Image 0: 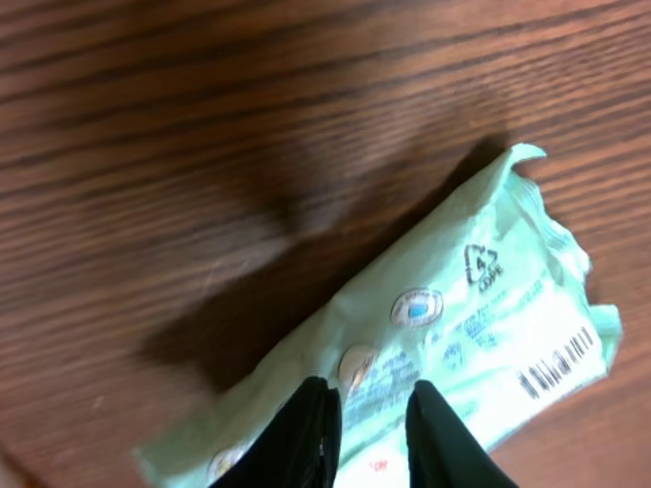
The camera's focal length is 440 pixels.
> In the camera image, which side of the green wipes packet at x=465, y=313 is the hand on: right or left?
left
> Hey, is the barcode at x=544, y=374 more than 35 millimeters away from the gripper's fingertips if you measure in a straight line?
yes
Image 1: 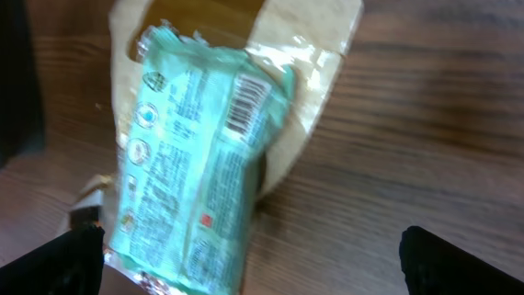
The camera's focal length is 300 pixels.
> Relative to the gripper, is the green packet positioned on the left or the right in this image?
left
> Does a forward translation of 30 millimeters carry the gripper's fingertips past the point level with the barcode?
no
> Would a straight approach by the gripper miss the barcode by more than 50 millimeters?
no
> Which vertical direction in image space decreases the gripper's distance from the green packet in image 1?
up
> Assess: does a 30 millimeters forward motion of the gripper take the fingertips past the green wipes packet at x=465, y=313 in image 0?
yes
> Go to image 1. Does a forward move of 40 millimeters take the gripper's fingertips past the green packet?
no
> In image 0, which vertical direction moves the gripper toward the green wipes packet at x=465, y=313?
up
